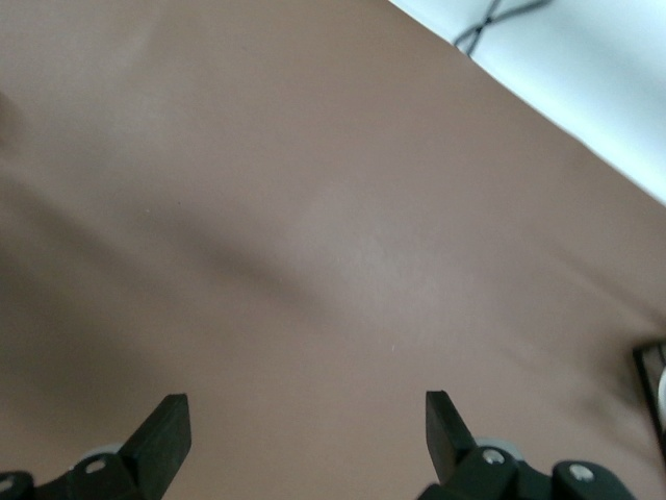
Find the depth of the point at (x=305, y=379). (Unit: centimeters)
roughly 49.8 cm
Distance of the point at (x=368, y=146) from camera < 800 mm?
yes
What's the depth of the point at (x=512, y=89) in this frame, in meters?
roughly 0.501 m
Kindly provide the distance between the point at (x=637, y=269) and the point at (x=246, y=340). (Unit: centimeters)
roughly 50.0 cm
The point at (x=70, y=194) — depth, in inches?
roughly 19.2 in
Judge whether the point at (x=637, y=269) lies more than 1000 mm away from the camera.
no
